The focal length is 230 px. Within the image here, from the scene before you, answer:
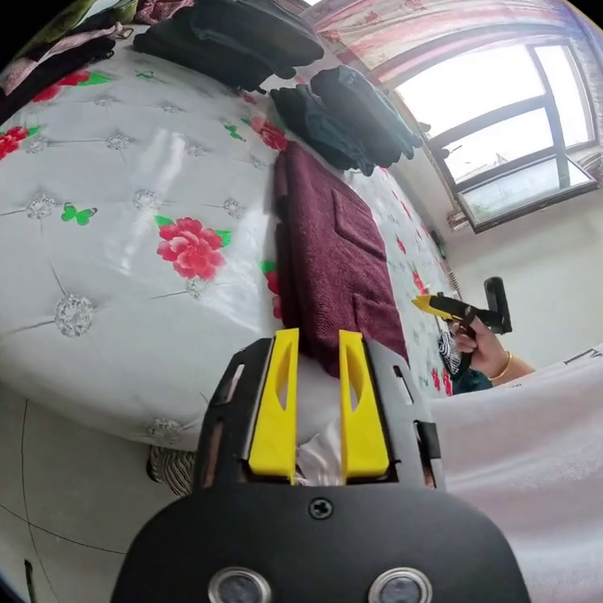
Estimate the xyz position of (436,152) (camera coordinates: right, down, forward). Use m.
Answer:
(1.116, -1.341, 1.541)

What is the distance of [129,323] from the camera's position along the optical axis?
0.144m

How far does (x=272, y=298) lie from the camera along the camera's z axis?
0.258 metres

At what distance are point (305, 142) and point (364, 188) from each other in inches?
11.33

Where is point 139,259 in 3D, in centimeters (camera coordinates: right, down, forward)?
(-13.8, -3.9, 16.8)

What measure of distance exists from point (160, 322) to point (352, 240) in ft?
1.012

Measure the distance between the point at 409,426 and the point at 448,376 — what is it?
2.799 feet

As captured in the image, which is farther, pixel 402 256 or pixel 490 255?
pixel 490 255

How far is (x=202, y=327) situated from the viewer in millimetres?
185

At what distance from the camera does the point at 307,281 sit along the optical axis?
258mm

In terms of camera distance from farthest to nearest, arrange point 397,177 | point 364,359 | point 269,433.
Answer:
point 397,177, point 364,359, point 269,433

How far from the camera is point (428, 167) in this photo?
1.450 m

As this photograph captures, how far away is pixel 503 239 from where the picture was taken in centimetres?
152.3

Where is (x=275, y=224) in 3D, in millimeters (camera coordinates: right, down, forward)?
(-37, -109, 316)

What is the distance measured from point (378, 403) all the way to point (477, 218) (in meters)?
2.162

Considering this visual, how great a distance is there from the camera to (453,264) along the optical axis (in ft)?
6.099

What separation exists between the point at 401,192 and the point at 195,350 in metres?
1.693

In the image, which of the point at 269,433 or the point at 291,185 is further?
the point at 291,185

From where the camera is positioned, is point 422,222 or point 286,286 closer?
point 286,286

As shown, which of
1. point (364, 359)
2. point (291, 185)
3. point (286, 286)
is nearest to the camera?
point (364, 359)

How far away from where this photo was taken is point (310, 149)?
53.7 cm

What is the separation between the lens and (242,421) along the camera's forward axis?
69mm

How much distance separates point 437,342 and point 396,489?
32.41 inches
